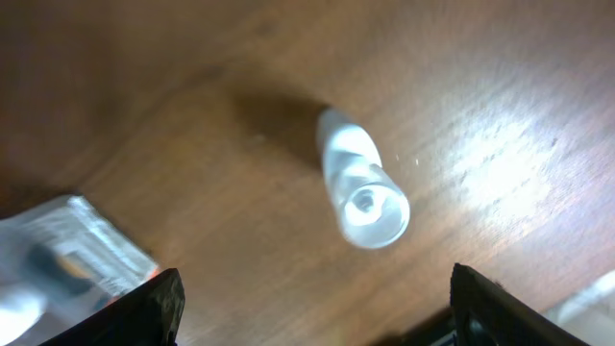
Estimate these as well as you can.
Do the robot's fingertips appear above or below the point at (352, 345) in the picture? Above
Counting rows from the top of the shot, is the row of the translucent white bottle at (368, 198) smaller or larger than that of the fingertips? Smaller
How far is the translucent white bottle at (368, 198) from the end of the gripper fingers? About 67 millimeters
